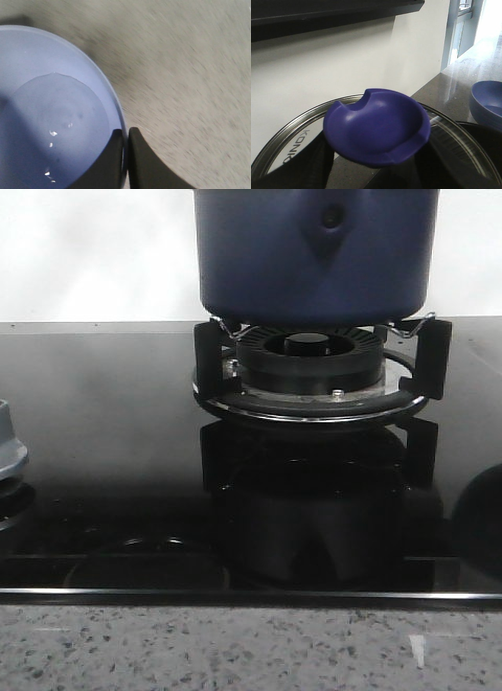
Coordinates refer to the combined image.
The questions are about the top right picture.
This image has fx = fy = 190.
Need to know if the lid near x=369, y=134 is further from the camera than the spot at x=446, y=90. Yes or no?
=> No.
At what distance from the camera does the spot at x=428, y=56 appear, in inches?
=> 28.1 in.
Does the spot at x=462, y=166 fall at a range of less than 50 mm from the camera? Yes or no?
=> No.
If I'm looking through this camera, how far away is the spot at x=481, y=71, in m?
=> 0.858 m.
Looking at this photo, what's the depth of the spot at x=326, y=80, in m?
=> 0.360 m.
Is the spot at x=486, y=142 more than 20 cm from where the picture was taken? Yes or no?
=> Yes.
